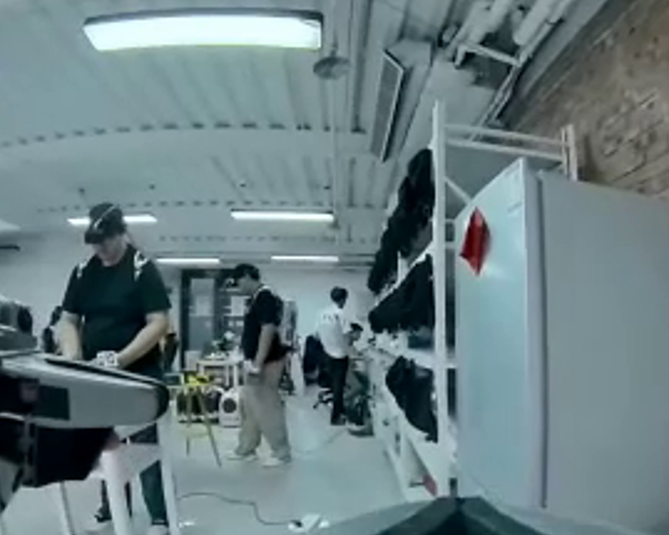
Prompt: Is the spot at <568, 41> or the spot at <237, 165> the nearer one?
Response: spot at <568, 41>

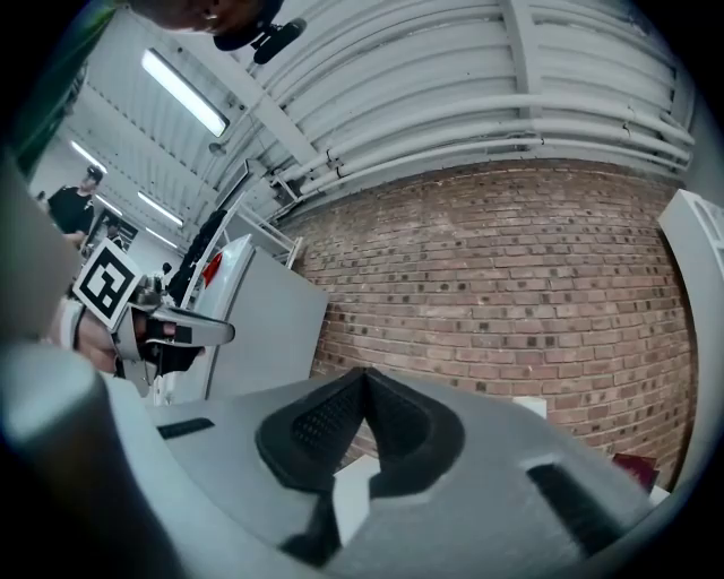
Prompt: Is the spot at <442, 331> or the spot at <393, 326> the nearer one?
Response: spot at <442, 331>

